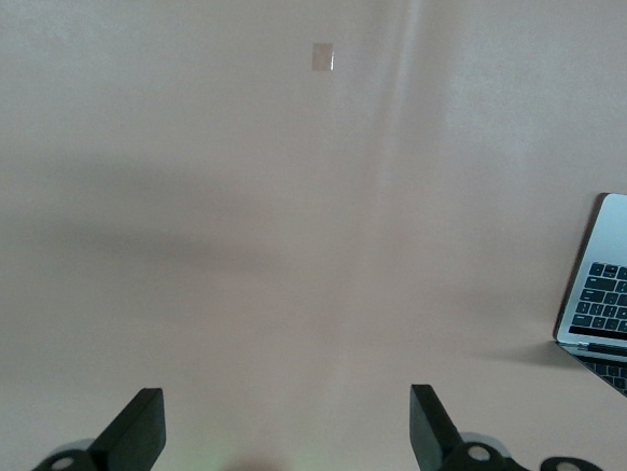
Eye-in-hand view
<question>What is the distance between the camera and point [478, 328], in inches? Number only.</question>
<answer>22.4</answer>
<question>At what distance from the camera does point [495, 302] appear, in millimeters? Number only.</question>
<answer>558</answer>
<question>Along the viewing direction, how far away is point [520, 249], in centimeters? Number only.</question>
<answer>53.7</answer>
